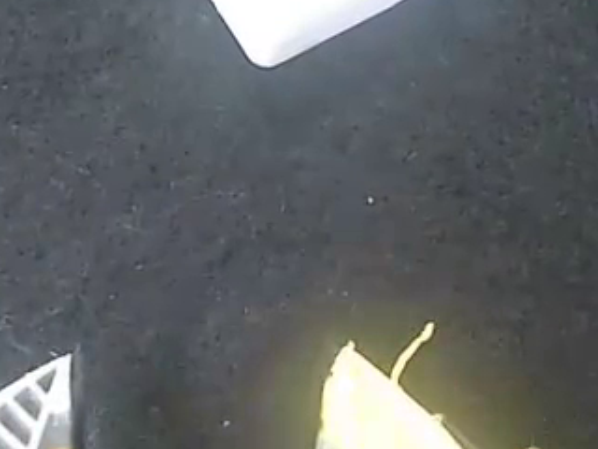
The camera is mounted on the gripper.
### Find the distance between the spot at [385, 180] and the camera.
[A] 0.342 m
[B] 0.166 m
[B]

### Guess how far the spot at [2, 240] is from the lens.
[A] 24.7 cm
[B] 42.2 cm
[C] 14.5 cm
[C]

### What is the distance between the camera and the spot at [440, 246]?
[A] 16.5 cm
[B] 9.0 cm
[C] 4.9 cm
[A]

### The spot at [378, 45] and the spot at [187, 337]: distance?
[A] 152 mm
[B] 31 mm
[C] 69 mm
[C]

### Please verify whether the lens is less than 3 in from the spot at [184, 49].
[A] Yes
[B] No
[B]

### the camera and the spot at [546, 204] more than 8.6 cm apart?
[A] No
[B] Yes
[B]

